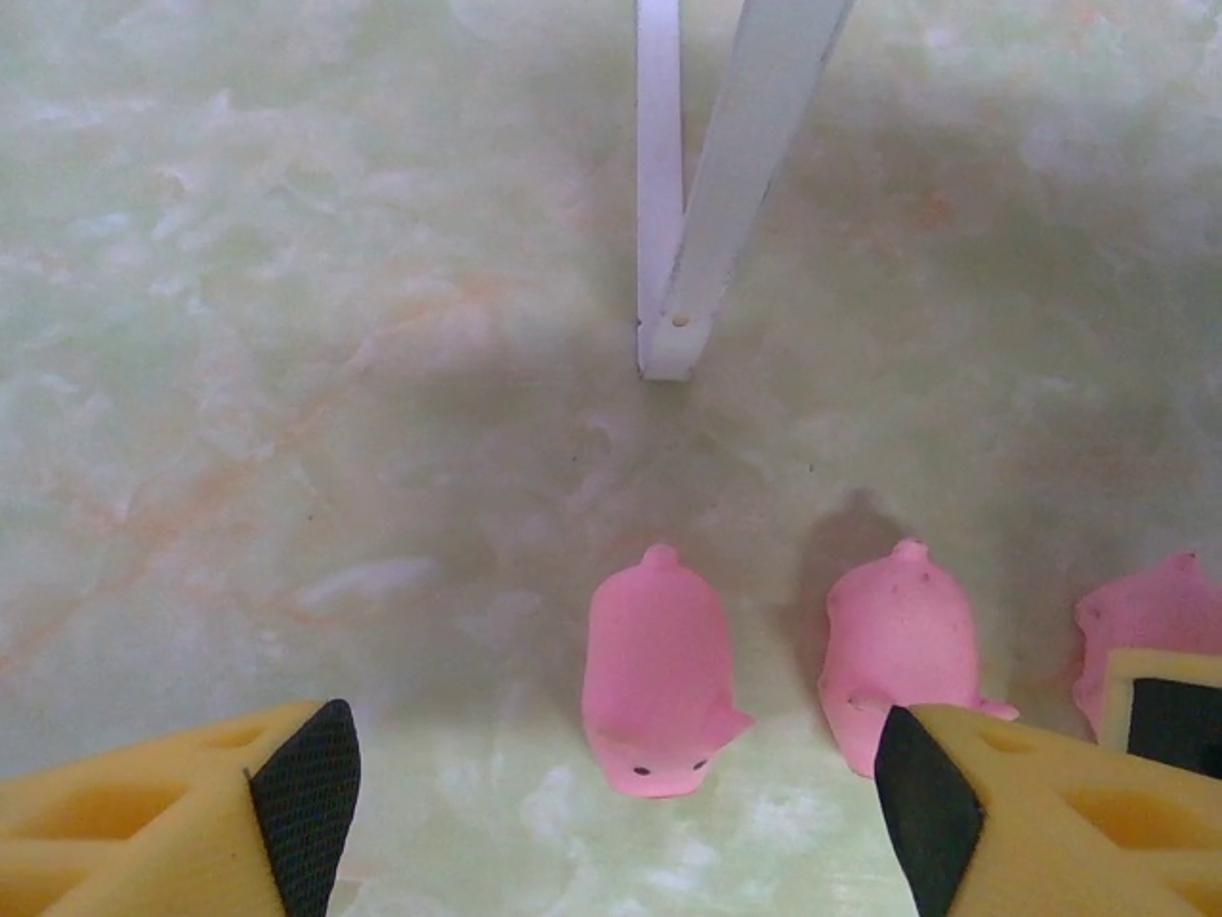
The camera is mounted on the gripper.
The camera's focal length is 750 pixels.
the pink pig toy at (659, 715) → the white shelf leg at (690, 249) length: 84 millimetres.
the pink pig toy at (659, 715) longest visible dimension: 45 millimetres.
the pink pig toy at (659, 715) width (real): 30 millimetres.
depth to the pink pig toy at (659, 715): 140 millimetres.
